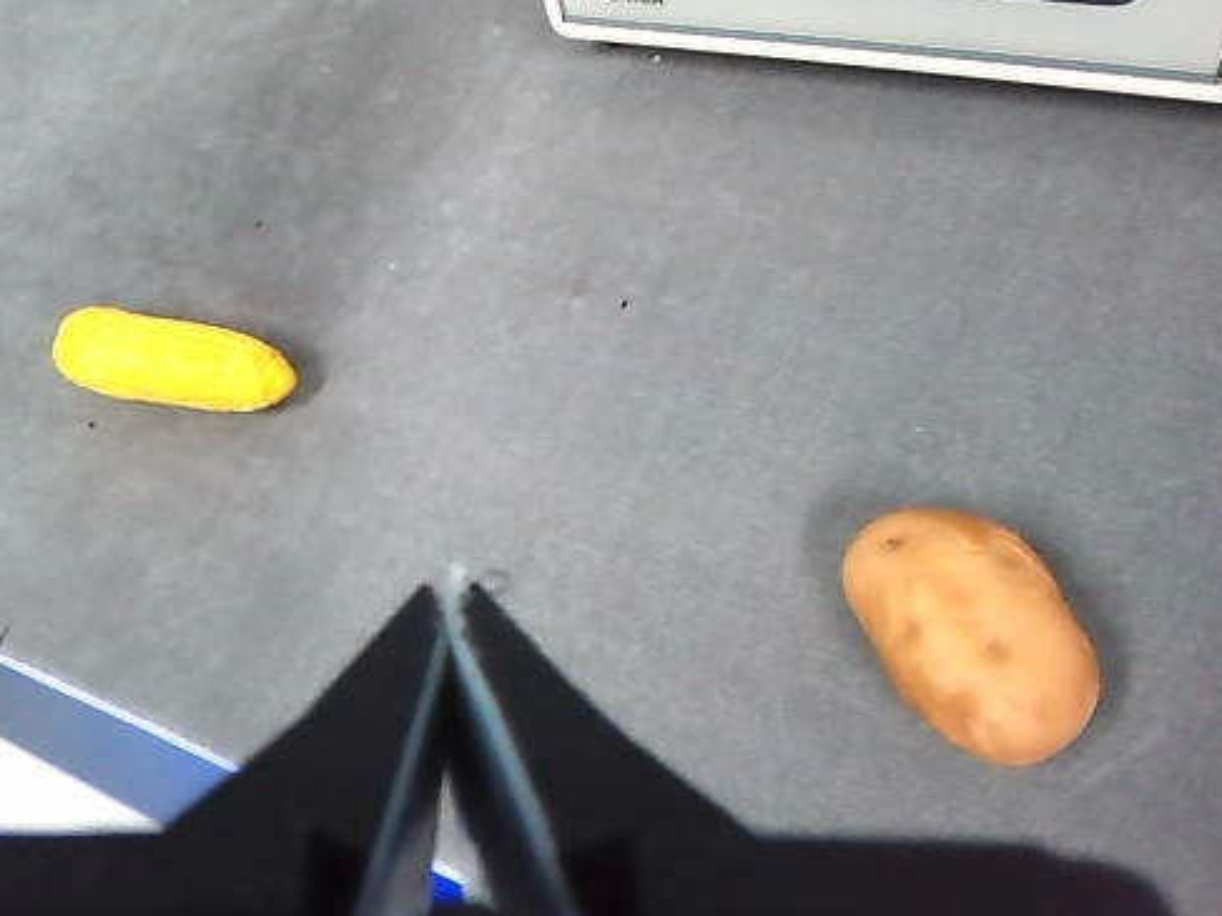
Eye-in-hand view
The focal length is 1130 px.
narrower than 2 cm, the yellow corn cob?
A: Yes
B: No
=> B
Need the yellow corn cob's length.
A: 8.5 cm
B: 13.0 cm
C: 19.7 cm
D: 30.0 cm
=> B
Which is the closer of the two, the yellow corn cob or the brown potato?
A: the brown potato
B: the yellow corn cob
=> A
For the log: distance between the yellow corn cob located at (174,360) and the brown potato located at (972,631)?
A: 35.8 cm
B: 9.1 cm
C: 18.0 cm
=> A
